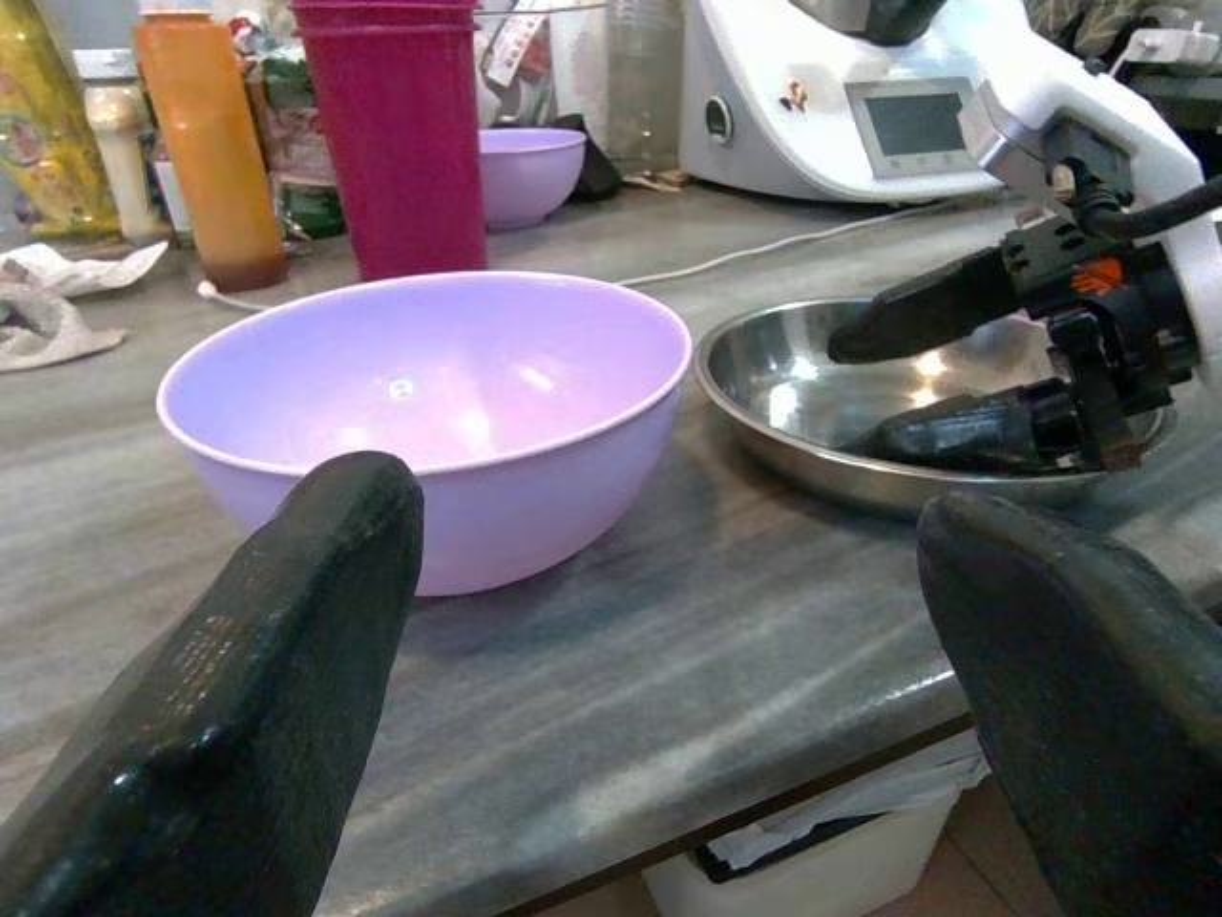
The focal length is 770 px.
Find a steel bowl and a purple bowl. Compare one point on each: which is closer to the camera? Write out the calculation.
Steel bowl: at (802, 392), depth: about 30.2 cm
Purple bowl: at (430, 411), depth: about 26.9 cm
Compare the depths: 26.9 < 30.2
Answer: purple bowl
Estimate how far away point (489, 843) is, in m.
0.154
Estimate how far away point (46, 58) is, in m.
0.542
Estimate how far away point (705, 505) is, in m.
0.255
